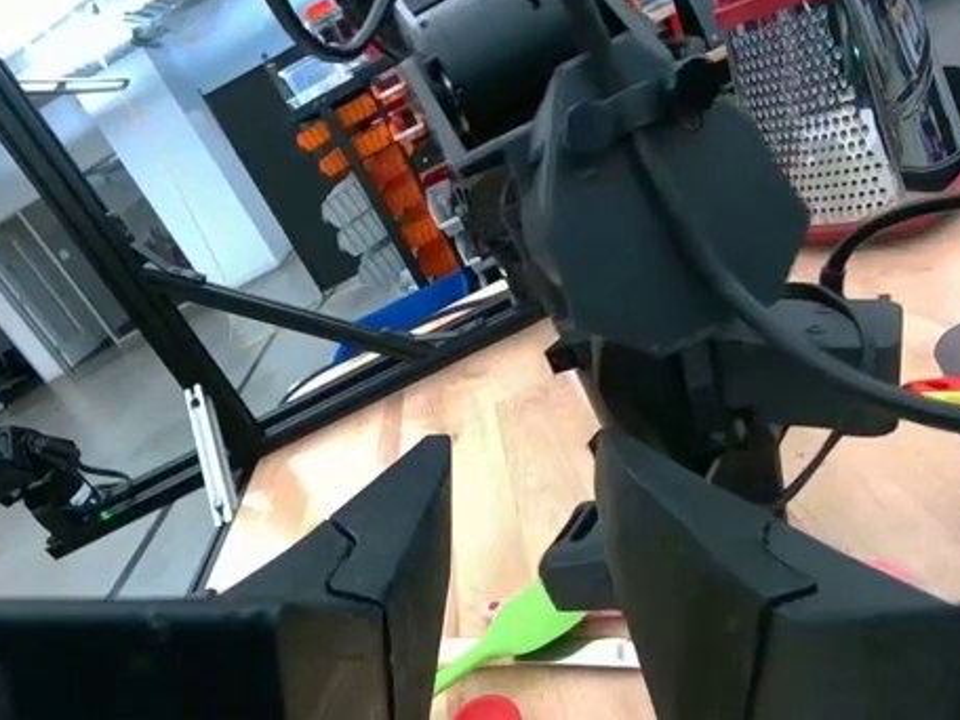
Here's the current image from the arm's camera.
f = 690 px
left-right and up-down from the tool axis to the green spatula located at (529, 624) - Right by 0.03 metres, down by 0.20 metres.
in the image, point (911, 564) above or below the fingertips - Below.
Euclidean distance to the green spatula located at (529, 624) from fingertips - 0.27 metres.
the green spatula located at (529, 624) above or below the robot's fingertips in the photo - Below.
